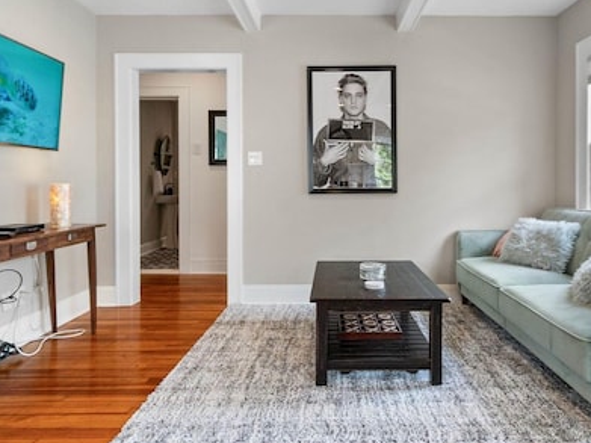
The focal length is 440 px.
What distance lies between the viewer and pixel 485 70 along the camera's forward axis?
3690 millimetres

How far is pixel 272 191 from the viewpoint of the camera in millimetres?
3966

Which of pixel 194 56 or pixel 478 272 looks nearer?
pixel 478 272

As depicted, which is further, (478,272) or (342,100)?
(342,100)

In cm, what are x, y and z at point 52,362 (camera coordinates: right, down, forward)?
(-147, 84, 293)

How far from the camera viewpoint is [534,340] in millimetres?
2329

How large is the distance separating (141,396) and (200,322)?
1.18 metres

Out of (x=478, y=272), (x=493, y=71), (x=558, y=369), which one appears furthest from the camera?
(x=493, y=71)

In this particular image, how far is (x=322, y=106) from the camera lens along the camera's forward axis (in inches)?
151

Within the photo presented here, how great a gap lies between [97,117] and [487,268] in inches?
139

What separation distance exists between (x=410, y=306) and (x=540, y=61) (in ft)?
9.29

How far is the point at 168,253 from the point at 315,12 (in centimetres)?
429

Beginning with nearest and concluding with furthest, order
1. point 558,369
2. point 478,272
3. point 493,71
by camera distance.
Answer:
point 558,369 < point 478,272 < point 493,71

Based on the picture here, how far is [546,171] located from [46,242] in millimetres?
3897

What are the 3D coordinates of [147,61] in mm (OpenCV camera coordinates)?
(-1301, -1437, 3927)

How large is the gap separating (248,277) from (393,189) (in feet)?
4.98

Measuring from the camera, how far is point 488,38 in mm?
3657

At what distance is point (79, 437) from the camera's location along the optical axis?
2058mm

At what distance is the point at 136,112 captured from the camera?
4.05 m

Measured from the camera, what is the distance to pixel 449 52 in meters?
3.70

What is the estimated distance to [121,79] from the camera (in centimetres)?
396

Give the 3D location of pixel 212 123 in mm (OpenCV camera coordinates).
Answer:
(-961, -1177, 5203)

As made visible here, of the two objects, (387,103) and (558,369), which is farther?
(387,103)
